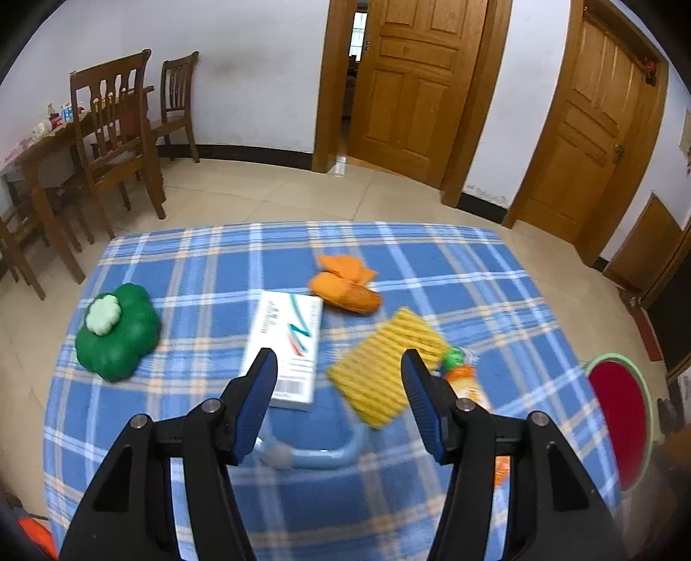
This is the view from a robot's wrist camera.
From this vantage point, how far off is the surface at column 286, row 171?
Around 1.66m.
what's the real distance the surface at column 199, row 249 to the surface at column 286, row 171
roughly 1.58m
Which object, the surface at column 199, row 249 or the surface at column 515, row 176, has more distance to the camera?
the surface at column 515, row 176
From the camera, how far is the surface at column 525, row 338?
Looks like 0.23m.
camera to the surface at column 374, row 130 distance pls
It's 1.70m away.
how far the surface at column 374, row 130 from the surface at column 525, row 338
About 1.89m.
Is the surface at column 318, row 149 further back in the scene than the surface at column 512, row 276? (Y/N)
Y
